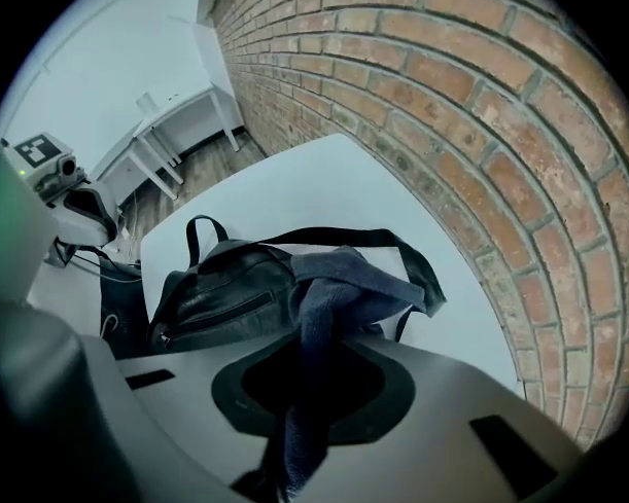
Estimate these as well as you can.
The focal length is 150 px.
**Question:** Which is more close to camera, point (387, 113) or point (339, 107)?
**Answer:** point (387, 113)

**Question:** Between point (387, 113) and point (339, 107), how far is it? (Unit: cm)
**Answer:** about 15.8 cm

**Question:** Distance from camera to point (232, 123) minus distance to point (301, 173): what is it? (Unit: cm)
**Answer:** about 117.8 cm

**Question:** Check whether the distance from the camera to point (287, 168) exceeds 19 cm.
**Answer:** yep

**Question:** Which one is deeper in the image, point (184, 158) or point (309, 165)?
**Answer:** point (184, 158)

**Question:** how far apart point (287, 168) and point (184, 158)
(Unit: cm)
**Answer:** about 238.4 cm

